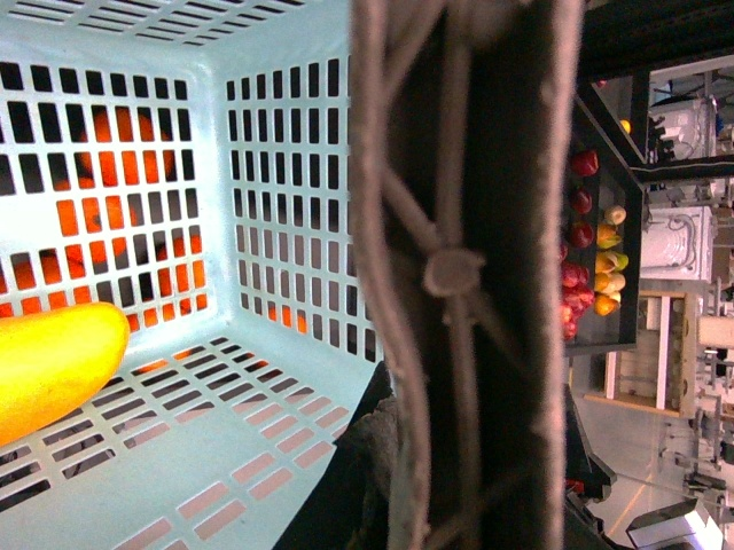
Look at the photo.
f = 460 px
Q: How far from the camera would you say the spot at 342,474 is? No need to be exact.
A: The depth is 7 centimetres.
